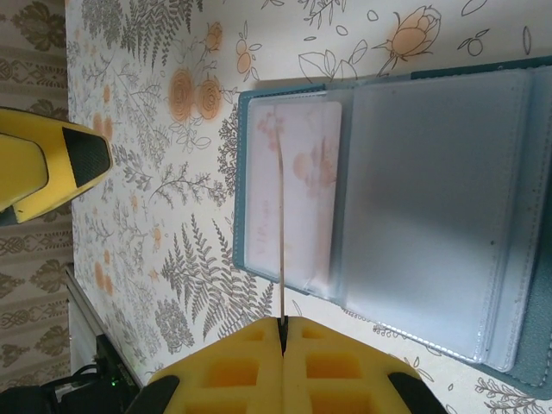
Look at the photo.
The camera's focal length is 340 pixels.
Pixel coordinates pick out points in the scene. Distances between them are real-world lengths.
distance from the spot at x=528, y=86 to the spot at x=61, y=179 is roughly 19.0 cm
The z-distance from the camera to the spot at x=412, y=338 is 13.5 cm.
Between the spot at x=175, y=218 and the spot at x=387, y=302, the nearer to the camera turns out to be the spot at x=387, y=302.
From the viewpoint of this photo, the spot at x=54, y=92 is 54.7 cm away.
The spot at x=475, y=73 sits 10.8 cm from the camera.
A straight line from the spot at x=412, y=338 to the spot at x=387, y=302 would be 1.8 cm long.
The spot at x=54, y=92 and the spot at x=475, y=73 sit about 63.2 cm from each other.
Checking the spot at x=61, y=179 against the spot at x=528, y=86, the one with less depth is the spot at x=528, y=86.
